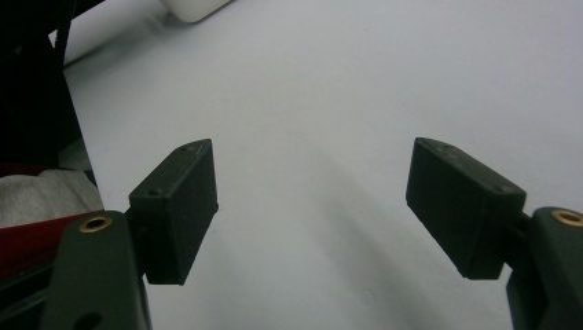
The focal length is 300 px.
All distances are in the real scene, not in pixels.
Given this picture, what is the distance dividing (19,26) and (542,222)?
389mm

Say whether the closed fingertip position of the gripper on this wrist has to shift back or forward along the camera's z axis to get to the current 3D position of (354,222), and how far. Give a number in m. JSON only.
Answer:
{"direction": "forward", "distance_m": 0.044}

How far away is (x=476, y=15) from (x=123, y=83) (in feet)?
1.075

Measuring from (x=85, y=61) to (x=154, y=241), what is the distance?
1.312 ft

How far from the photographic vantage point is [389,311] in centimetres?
12.8

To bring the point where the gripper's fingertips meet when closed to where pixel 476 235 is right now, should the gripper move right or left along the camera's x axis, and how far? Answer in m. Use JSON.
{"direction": "right", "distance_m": 0.038}

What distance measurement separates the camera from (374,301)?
132 millimetres

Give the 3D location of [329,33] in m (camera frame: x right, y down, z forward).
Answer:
(0.033, -0.114, 0.259)

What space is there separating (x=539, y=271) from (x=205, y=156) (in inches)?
3.48

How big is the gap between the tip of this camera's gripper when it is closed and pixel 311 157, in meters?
0.076

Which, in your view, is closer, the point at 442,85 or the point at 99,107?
the point at 442,85

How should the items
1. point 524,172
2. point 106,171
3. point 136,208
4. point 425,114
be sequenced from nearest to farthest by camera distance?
point 136,208
point 524,172
point 425,114
point 106,171

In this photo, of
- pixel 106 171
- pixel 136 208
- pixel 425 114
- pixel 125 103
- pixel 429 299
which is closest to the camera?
pixel 136 208

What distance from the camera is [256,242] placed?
16.5cm

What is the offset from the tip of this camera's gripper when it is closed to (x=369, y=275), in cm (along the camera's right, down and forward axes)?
(2.8, 4.5, 2.7)

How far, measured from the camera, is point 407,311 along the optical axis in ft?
0.414

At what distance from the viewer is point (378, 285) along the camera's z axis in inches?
5.33

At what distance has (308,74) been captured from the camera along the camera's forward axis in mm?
235

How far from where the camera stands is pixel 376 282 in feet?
0.447

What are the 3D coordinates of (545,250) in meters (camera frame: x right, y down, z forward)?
(0.052, 0.018, 0.061)

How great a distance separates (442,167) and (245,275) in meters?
0.112

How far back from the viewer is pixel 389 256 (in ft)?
0.464

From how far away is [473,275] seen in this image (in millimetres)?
78

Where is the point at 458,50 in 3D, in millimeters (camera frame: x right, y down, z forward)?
(117, -80, 207)

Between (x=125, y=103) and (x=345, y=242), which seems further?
(x=125, y=103)

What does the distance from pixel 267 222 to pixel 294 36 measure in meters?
0.180

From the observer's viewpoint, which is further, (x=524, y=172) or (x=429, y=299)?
(x=524, y=172)
